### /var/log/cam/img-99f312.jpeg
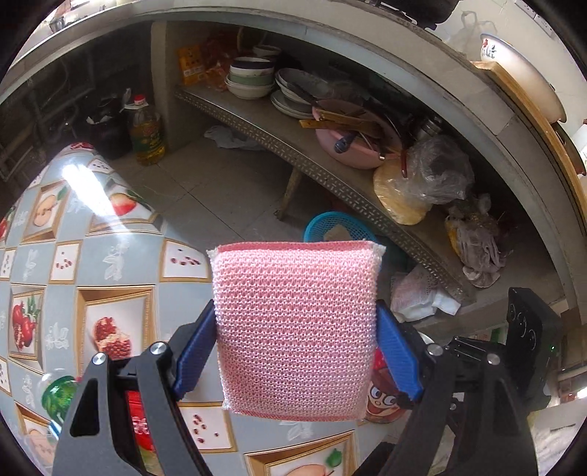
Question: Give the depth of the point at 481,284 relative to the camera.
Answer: 50.1 centimetres or so.

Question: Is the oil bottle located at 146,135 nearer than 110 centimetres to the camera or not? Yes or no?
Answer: yes

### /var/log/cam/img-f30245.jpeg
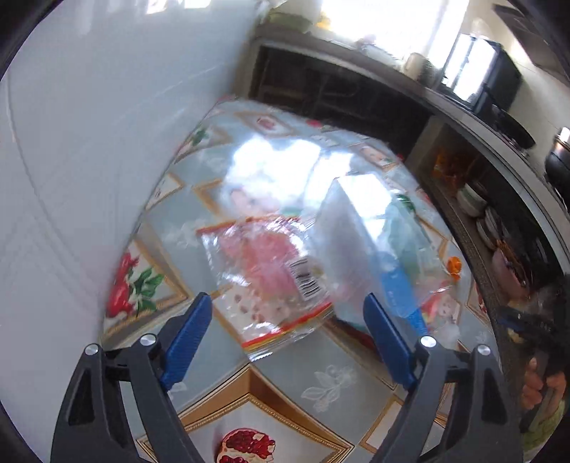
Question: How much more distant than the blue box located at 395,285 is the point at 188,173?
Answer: Roughly 8.2 centimetres.

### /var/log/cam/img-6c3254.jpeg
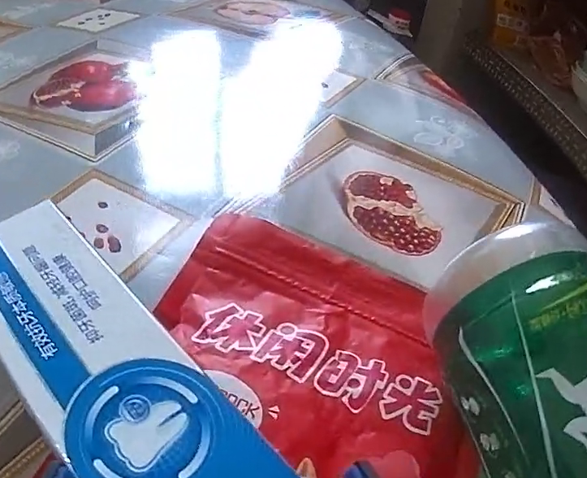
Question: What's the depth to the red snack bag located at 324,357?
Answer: It's 18.1 centimetres away.

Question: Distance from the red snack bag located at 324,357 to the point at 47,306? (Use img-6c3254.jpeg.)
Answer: Approximately 10.0 centimetres.

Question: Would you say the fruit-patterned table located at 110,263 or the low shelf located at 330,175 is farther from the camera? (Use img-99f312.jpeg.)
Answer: The farther one is the low shelf.

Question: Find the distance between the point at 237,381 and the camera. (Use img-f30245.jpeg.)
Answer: It's 15.3 centimetres away.

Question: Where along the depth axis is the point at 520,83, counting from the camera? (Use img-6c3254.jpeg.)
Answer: 84.2 centimetres or so.

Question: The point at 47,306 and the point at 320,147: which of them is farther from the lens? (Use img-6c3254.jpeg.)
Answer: The point at 320,147 is more distant.

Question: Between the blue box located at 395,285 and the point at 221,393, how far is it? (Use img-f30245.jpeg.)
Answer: Estimated: 19.5 centimetres.

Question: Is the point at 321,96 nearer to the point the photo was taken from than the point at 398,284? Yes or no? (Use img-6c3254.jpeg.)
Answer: no

